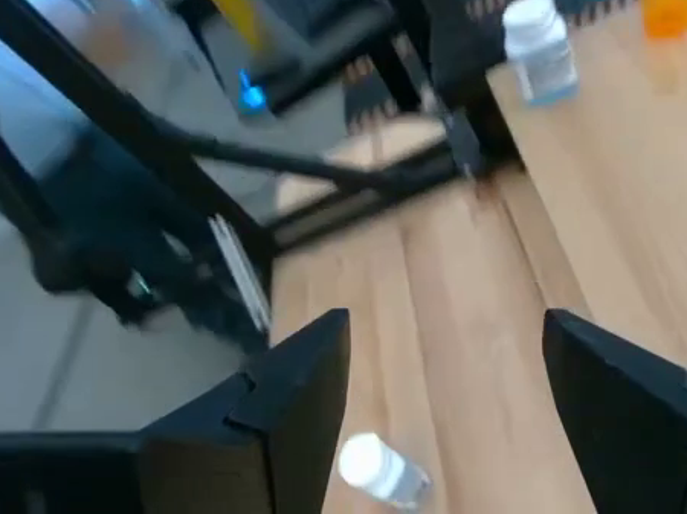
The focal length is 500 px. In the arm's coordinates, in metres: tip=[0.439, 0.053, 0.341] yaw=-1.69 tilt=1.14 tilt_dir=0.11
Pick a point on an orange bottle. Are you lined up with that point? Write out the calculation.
Orange bottle: pixel (675, 19)
Going straight down, the gripper lands: below the image
Error right in the image ≈ 0.156 m
Error up in the image ≈ 0.357 m
Image right, in the arm's axes = (cos(yaw), sin(yaw)) = (cos(-1.69), sin(-1.69)) = (-0.119, -0.993)
Image up, in the arm's axes = (-sin(yaw), cos(yaw)) = (0.993, -0.119)
Move = error right × image right + error up × image up = 0.156 × (-0.119, -0.993) + 0.357 × (0.993, -0.119) = (0.336, -0.197) m
New position = tip + move = (0.439, 0.053) + (0.336, -0.197) = (0.775, -0.144) m
Distance to move = √(0.336² + (-0.197)²) = 0.389 m
Lined up (within 0.02 m)? 0.389 ≥ 0.02, so no
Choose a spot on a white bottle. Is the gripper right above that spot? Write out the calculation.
White bottle: pixel (536, 32)
Going straight down, the gripper lands: below the image
Error right in the image ≈ 0.045 m
Error up in the image ≈ 0.329 m
Image right, in the arm's axes = (cos(yaw), sin(yaw)) = (cos(-1.69), sin(-1.69)) = (-0.119, -0.993)
Image up, in the arm's axes = (-sin(yaw), cos(yaw)) = (0.993, -0.119)
Move = error right × image right + error up × image up = 0.045 × (-0.119, -0.993) + 0.329 × (0.993, -0.119) = (0.321, -0.084) m
New position = tip + move = (0.439, 0.053) + (0.321, -0.084) = (0.760, -0.031) m
Distance to move = √(0.321² + (-0.084)²) = 0.332 m
Lined up (within 0.02 m)? 0.332 ≥ 0.02, so no
